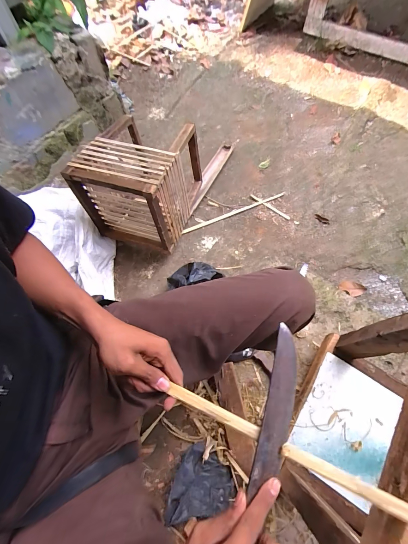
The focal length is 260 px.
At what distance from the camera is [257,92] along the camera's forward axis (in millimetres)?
1429

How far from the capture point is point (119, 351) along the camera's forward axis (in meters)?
0.324

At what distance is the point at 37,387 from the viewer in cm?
34.5

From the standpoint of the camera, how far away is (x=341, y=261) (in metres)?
1.027

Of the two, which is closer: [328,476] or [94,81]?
[328,476]

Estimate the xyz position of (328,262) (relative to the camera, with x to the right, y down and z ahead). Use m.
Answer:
(0.484, -0.038, 1.022)

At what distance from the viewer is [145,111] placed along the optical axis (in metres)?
1.381

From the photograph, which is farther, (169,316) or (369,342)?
(369,342)

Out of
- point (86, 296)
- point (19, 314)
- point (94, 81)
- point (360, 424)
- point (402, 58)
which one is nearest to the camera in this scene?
point (19, 314)

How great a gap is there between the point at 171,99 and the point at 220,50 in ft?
1.703

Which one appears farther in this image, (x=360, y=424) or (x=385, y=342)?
(x=360, y=424)

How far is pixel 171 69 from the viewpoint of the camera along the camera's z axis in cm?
144.0

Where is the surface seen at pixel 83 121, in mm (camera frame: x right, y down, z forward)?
(-522, -654, 1143)

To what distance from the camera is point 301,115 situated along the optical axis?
1383 millimetres

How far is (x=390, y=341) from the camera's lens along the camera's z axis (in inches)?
21.38

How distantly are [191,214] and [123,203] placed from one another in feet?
0.957

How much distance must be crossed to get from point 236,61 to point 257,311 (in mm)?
1723

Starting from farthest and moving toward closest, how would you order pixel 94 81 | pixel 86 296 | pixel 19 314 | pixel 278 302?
pixel 94 81, pixel 278 302, pixel 86 296, pixel 19 314

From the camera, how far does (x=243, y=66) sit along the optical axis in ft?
5.074

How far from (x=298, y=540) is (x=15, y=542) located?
0.656 m

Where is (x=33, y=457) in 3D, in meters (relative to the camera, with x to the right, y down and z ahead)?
(-0.220, 0.240, 0.340)

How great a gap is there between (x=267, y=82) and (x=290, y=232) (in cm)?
99.0

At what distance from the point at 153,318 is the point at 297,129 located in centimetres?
133.4
